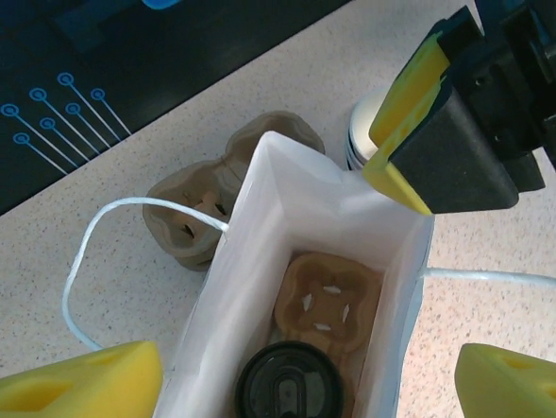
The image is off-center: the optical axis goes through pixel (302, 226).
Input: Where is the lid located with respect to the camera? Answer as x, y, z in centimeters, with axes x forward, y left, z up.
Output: (29.2, 1.2, -13.5)
